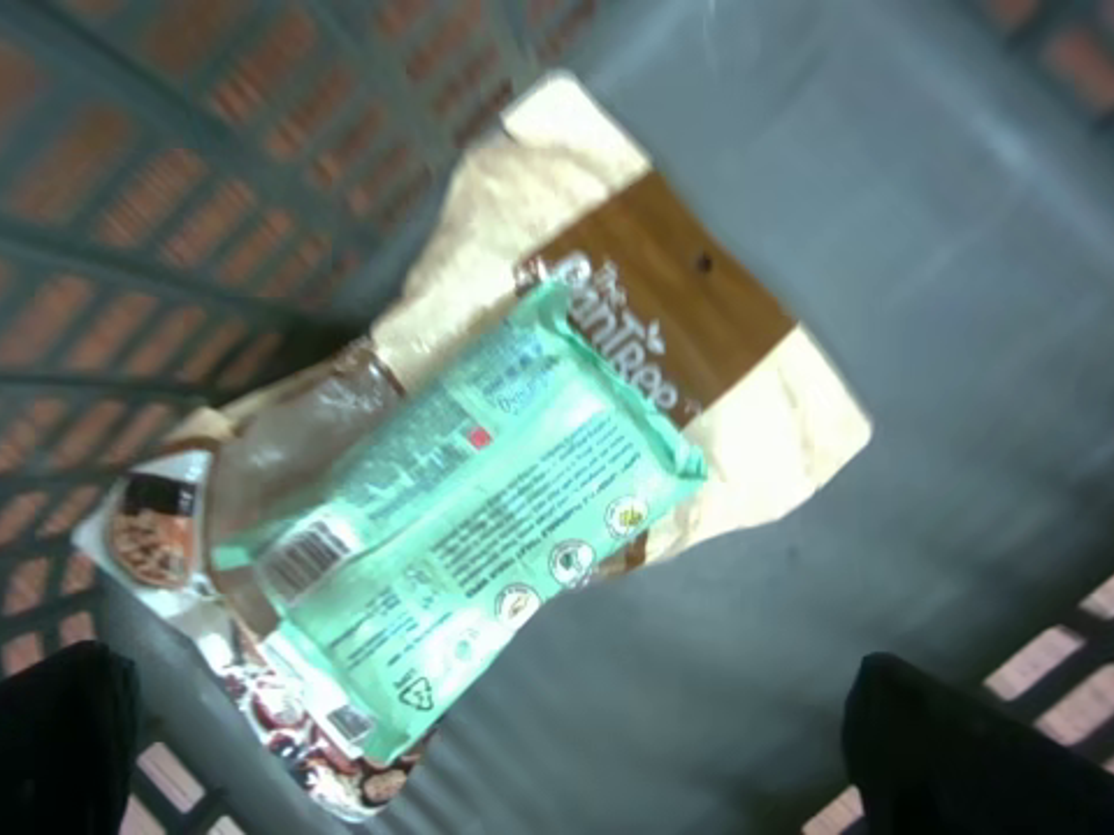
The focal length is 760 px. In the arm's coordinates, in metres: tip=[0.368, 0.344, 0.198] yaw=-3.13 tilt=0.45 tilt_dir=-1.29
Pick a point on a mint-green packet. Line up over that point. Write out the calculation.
Mint-green packet: pixel (460, 523)
Spot straight below the gripper: (531, 534)
Offset right in the picture: about -0.020 m
Offset up in the picture: about 0.002 m
Picture right, in the arm's axes = (cos(yaw), sin(yaw)) = (cos(-3.13), sin(-3.13)) = (-1.000, -0.012)
Picture up, in the arm's axes = (-sin(yaw), cos(yaw)) = (0.012, -1.000)
Move = offset right * picture right + offset up * picture up = -0.020 * (-1.000, -0.012) + 0.002 * (0.012, -1.000) = (0.020, -0.002) m
Goal = tip + move = (0.368, 0.344) + (0.020, -0.002) = (0.388, 0.342) m
Length of the move = sqrt(0.020^2 + (-0.002)^2) = 0.02010 m
Lined up before moving (within 0.02 m)? 0.02010 >= 0.02, so no
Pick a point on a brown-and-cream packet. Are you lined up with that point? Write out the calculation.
Brown-and-cream packet: pixel (713, 325)
Spot straight below the gripper: (531, 534)
Offset right in the picture: about 0.052 m
Offset up in the picture: about 0.059 m
Picture right, in the arm's axes = (cos(yaw), sin(yaw)) = (cos(-3.13), sin(-3.13)) = (-1.000, -0.012)
Picture up, in the arm's axes = (-sin(yaw), cos(yaw)) = (0.012, -1.000)
Move = offset right * picture right + offset up * picture up = 0.052 * (-1.000, -0.012) + 0.059 * (0.012, -1.000) = (-0.051, -0.060) m
Goal = tip + move = (0.368, 0.344) + (-0.051, -0.060) = (0.317, 0.284) m
Length of the move = sqrt((-0.051)^2 + (-0.060)^2) = 0.079 m
Lined up (within 0.02 m)? 0.079 >= 0.02, so no
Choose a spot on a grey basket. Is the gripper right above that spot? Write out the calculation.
Grey basket: pixel (994, 302)
Spot straight below the gripper: (531, 534)
Offset right in the picture: about 0.143 m
Offset up in the picture: about 0.069 m
Picture right, in the arm's axes = (cos(yaw), sin(yaw)) = (cos(-3.13), sin(-3.13)) = (-1.000, -0.012)
Picture up, in the arm's axes = (-sin(yaw), cos(yaw)) = (0.012, -1.000)
Move = offset right * picture right + offset up * picture up = 0.143 * (-1.000, -0.012) + 0.069 * (0.012, -1.000) = (-0.142, -0.071) m
Goal = tip + move = (0.368, 0.344) + (-0.142, -0.071) = (0.226, 0.273) m
Length of the move = sqrt((-0.142)^2 + (-0.071)^2) = 0.159 m
Lined up (within 0.02 m)? 0.159 >= 0.02, so no
